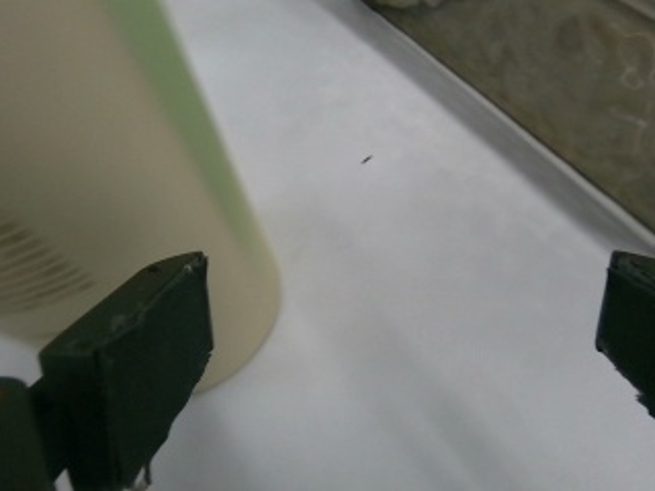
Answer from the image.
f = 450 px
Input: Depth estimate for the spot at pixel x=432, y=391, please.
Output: It's 164 mm away.
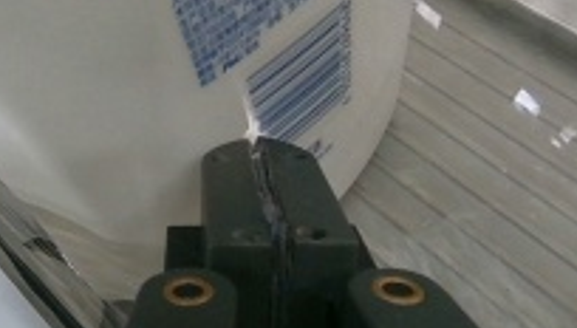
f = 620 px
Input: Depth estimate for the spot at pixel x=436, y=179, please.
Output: It's 173 mm away.
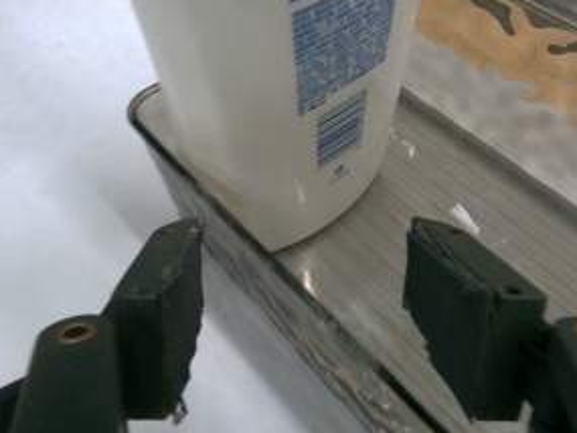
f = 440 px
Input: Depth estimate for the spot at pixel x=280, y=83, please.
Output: It's 127 mm away.
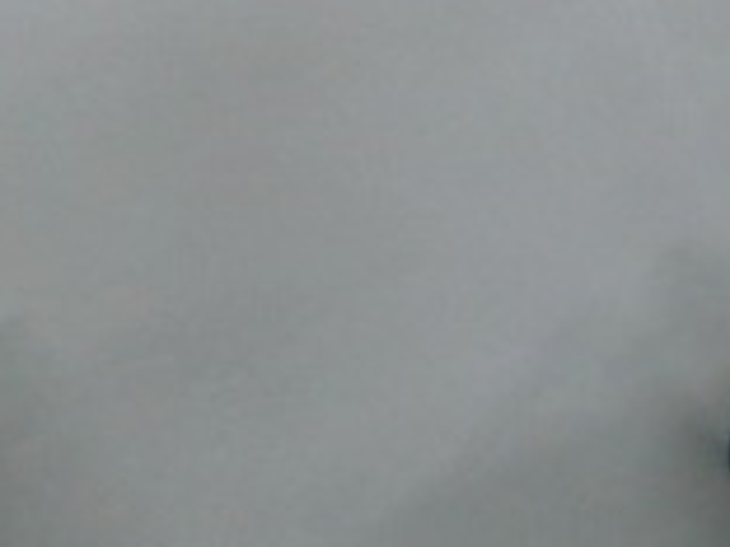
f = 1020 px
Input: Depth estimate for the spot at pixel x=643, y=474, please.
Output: It's 106 mm away.
